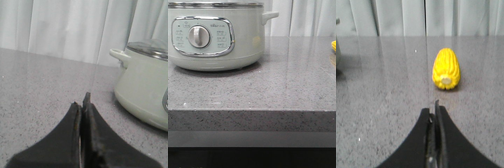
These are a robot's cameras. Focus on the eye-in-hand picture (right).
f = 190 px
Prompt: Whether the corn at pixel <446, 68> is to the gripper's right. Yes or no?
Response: yes

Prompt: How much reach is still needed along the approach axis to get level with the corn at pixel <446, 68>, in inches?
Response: 8.8 in

